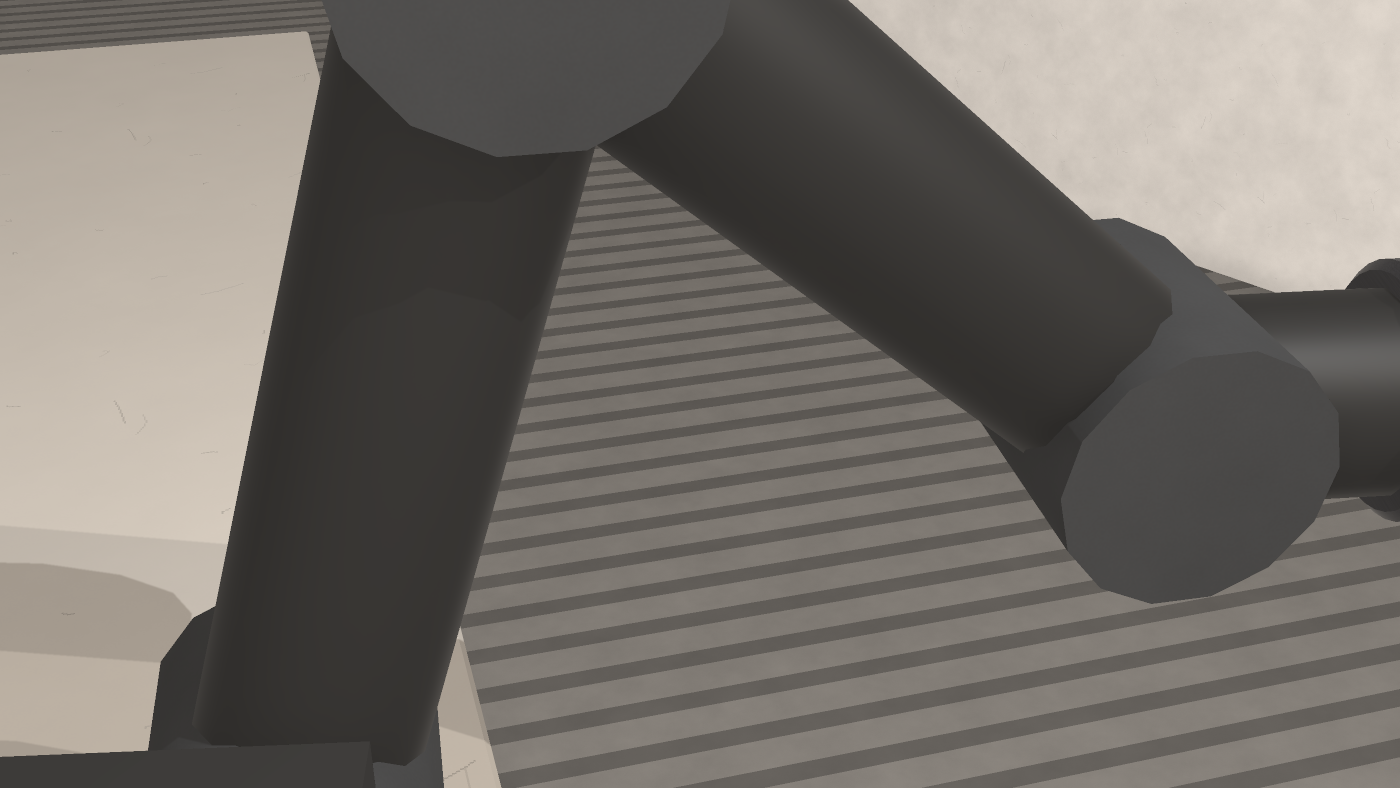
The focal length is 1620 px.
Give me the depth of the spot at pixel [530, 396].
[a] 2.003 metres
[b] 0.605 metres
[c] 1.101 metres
a
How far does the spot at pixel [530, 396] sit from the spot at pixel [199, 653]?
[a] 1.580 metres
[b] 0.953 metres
a
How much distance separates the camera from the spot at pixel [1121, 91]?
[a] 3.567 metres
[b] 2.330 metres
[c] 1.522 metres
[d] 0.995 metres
b
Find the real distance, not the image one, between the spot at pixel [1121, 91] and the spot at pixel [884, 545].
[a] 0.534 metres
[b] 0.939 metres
b
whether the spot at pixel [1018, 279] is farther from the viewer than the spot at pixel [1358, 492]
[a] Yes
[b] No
b
